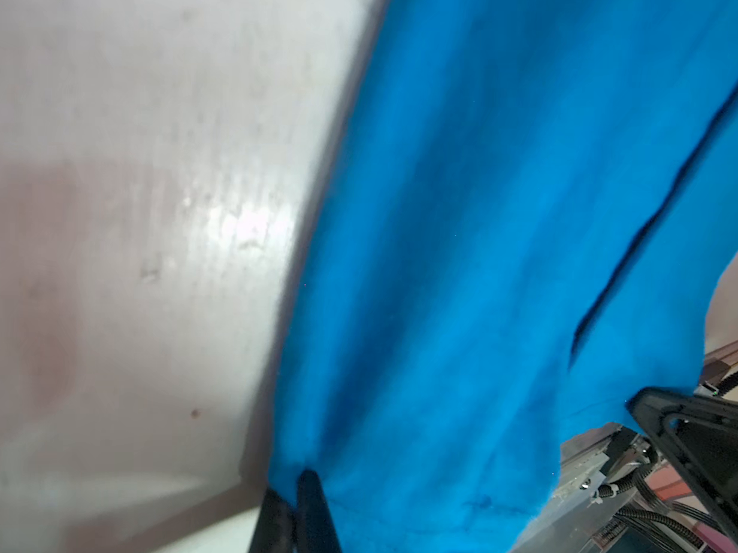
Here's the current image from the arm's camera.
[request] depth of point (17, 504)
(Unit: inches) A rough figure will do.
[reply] The range from the camera to point (17, 504) is 2 inches.
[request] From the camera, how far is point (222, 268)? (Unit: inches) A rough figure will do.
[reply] In camera coordinates, point (222, 268) has a depth of 2 inches.
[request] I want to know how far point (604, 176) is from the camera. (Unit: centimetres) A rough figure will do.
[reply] In camera coordinates, point (604, 176) has a depth of 9 centimetres.
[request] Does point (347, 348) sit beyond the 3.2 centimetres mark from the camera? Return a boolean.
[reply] True
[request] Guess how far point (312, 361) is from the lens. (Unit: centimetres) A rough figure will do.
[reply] In this image, the depth of point (312, 361) is roughly 7 centimetres.
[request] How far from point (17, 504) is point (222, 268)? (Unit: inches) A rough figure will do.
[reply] A straight line from point (222, 268) to point (17, 504) would be 2 inches long.
